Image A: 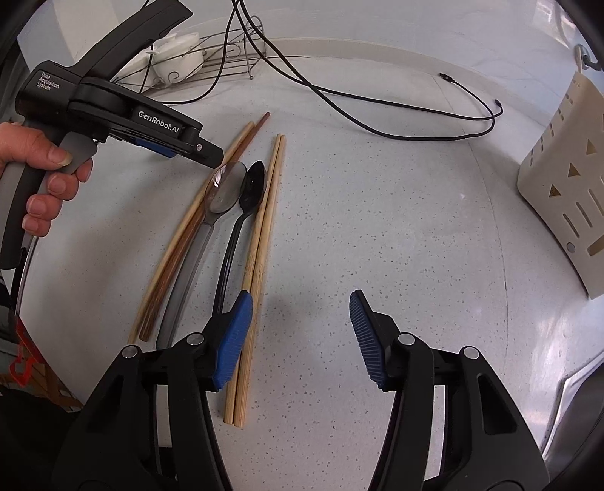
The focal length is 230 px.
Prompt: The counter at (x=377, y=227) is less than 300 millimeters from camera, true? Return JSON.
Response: {"answer": true}

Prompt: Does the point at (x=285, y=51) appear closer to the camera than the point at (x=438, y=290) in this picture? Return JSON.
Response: {"answer": false}

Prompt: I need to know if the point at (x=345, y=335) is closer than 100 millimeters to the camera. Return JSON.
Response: {"answer": false}

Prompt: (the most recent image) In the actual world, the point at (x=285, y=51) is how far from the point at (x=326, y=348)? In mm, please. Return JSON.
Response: {"answer_mm": 439}

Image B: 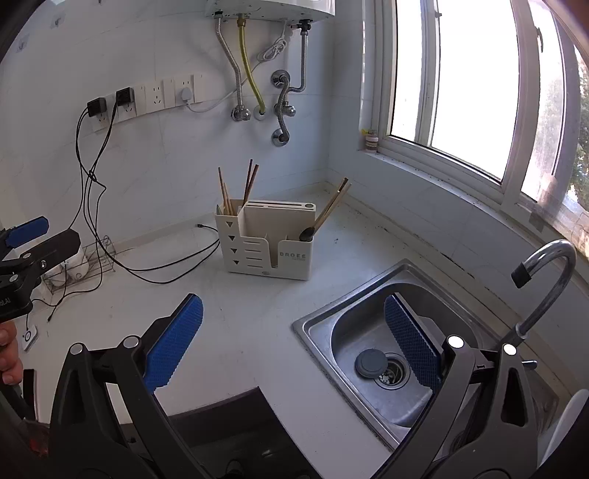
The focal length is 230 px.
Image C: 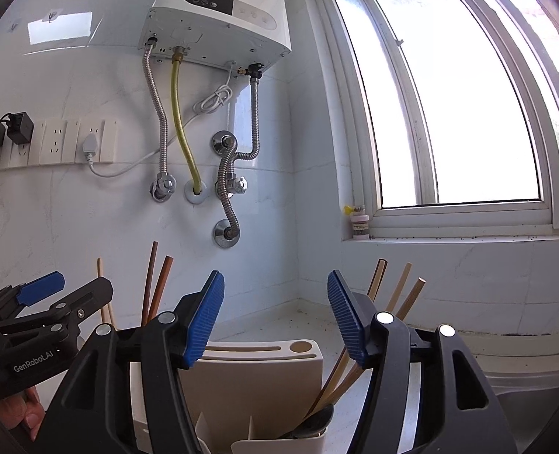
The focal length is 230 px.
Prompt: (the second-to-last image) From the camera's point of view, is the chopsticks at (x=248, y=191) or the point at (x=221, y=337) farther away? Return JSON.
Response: {"answer": "chopsticks at (x=248, y=191)"}

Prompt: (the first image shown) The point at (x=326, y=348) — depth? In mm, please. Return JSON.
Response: {"answer_mm": 132}

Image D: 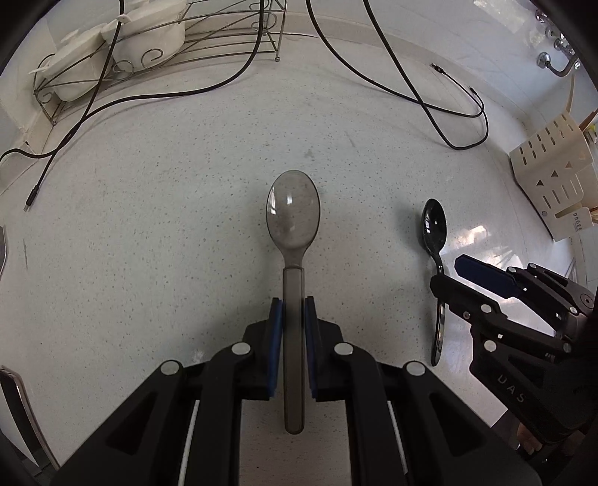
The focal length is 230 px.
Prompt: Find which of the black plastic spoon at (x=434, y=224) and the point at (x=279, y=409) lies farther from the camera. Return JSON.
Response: {"answer": "black plastic spoon at (x=434, y=224)"}

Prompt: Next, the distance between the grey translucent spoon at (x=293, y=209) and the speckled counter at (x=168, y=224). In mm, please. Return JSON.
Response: {"answer_mm": 82}

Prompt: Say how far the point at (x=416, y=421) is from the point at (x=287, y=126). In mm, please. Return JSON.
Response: {"answer_mm": 196}

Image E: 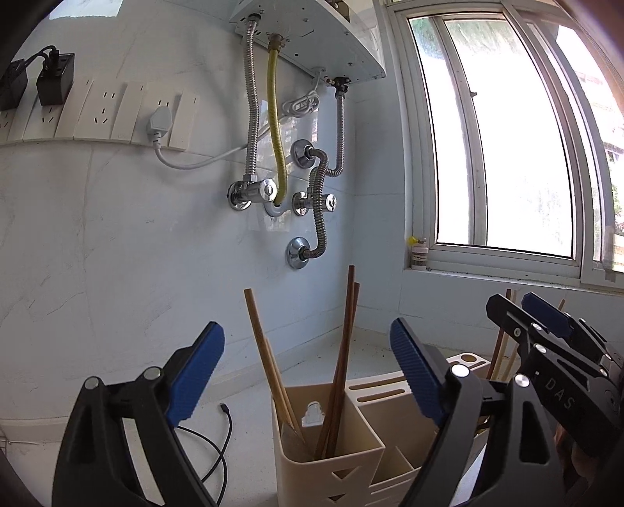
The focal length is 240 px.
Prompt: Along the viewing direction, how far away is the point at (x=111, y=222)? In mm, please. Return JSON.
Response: {"answer_mm": 218}

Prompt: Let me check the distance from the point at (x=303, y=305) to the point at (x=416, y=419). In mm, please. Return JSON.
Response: {"answer_mm": 380}

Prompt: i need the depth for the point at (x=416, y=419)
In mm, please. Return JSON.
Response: {"answer_mm": 158}

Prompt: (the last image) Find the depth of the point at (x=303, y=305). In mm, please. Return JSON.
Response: {"answer_mm": 522}

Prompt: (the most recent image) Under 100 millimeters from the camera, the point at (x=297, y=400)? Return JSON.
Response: {"answer": false}

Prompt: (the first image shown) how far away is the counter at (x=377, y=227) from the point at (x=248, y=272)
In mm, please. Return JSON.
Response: {"answer_mm": 98}

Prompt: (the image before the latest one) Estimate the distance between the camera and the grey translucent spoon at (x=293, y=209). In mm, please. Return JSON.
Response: {"answer_mm": 138}

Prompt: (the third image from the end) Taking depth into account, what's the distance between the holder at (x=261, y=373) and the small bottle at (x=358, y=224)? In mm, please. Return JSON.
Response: {"answer_mm": 436}

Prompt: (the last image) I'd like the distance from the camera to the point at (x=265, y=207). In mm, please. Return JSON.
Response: {"answer_mm": 408}

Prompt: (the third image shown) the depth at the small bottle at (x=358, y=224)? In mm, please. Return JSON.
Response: {"answer_mm": 517}

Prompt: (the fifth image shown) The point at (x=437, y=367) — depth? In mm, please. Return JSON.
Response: {"answer_mm": 76}

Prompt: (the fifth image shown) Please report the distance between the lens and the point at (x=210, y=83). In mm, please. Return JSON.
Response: {"answer_mm": 279}

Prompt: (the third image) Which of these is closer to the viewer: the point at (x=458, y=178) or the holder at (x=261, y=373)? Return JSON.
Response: {"answer": "holder at (x=261, y=373)"}

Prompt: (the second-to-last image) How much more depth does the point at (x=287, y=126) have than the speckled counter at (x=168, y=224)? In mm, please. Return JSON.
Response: {"answer_mm": 34}

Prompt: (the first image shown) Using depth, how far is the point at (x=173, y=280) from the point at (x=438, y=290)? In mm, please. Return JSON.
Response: {"answer_mm": 195}

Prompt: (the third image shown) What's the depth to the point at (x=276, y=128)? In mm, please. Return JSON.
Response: {"answer_mm": 593}

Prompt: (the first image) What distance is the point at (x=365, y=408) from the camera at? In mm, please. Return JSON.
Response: {"answer_mm": 112}

